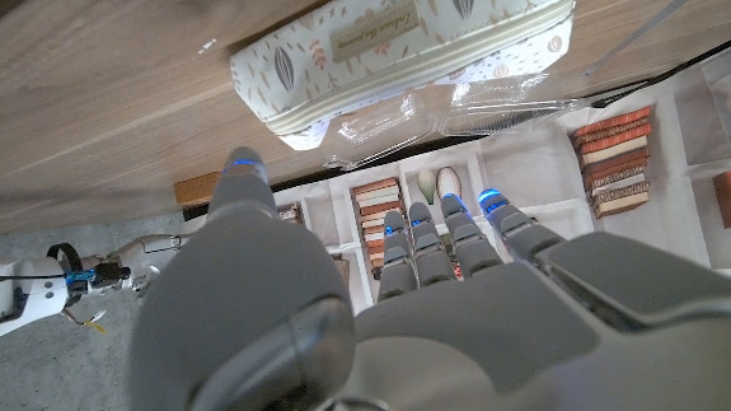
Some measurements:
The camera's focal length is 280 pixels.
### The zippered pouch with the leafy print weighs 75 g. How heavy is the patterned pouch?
75 g

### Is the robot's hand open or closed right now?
The hand is open, with the thumb spread apart from the fingers.

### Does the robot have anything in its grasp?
No, it doesn't appear to be holding anything.

### The bag near (404, 45) to the spot at pixel (294, 202), how far, in cm? A rough figure will do.
around 75 cm

### What depth does the camera see the bag near (404, 45) at, in cm? A rough figure will do.
around 15 cm

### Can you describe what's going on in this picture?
A grey robotic hand with blue lights on its fingers reaches over a wooden surface and a pale cloth printed with shelves of books and vases. A patterned zippered pouch and a pair of clear glasses lie beyond the fingers. Part of a white robot with exposed wiring is visible on the left.

